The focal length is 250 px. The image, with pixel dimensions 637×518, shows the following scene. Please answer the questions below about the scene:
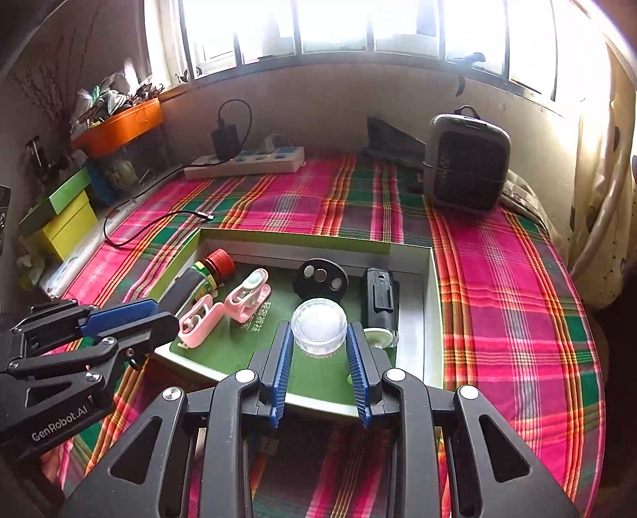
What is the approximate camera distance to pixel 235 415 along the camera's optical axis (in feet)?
0.197

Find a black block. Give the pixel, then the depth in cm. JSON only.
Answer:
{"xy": [380, 302], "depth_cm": 18.0}

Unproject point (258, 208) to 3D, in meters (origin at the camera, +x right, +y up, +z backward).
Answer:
(-0.080, 0.081, -0.326)

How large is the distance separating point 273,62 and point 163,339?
51.9 centimetres

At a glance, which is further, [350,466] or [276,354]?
[350,466]

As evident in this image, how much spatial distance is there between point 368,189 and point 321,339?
0.293 m

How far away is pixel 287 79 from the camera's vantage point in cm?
38.4

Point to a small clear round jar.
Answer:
(318, 325)

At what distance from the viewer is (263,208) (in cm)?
32.5

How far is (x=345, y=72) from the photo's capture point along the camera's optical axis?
1.158ft

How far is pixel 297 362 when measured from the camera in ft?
0.573

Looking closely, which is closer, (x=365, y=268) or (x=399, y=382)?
(x=399, y=382)

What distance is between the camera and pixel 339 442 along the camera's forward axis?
0.132 meters

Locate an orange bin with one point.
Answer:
(123, 127)

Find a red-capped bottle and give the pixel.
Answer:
(207, 271)

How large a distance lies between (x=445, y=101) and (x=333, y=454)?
536 mm

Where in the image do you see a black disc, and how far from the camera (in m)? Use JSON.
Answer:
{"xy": [320, 276], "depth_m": 0.200}

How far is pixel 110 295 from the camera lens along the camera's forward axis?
24.0cm

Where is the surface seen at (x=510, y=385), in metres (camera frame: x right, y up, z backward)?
(0.158, -0.097, -0.135)

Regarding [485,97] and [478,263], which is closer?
[478,263]

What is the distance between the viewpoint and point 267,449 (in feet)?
0.413

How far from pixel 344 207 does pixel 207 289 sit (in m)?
0.195
